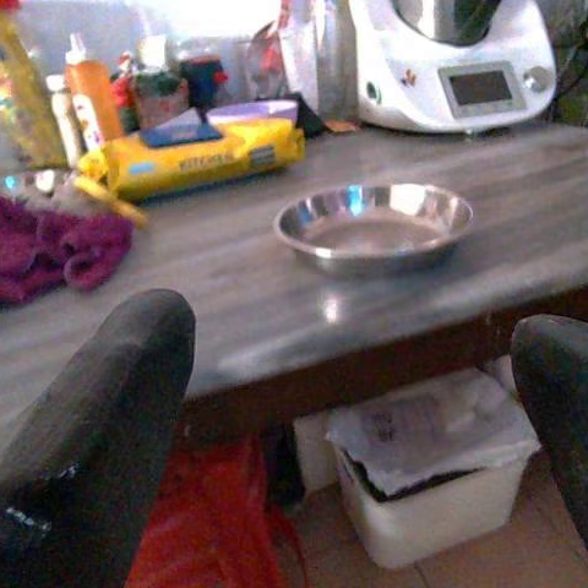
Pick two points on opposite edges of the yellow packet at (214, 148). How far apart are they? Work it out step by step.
Real span ≈ 23.4 cm
Endpoints: (106, 174), (301, 129)
Apparent span = √((301 − 106)² + (174 − 129)²) = 200 px
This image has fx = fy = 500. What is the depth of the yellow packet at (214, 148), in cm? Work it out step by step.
Distance from the camera = focal length × real span ÷ apparent span = 500 × 23.4 ÷ 200 = 58.5 cm
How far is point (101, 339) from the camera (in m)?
0.077
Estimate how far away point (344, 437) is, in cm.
83.1
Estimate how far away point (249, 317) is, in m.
0.327
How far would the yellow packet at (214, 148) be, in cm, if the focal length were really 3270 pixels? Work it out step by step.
Distance from the camera = focal length × real span ÷ apparent span = 3270 × 23.4 ÷ 200 = 382.6 cm
